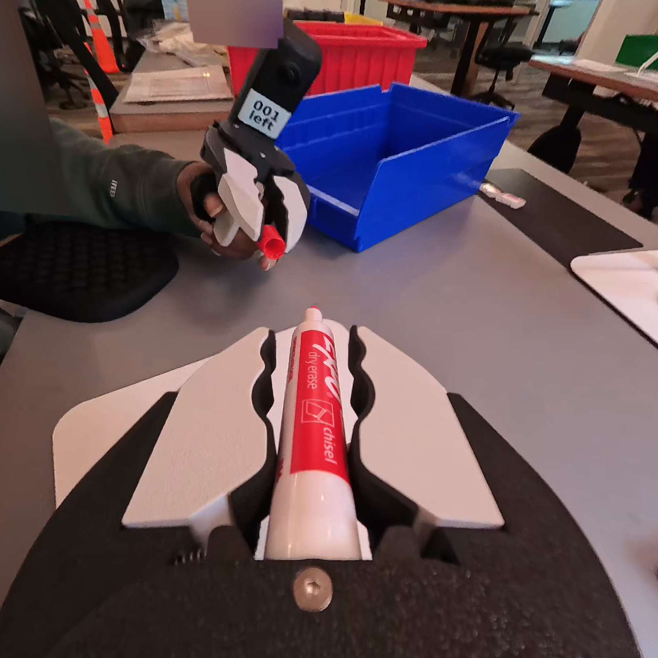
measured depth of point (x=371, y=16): 4520 mm
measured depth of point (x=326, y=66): 737 mm
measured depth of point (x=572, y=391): 273 mm
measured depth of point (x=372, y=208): 357 mm
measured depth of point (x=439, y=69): 4666 mm
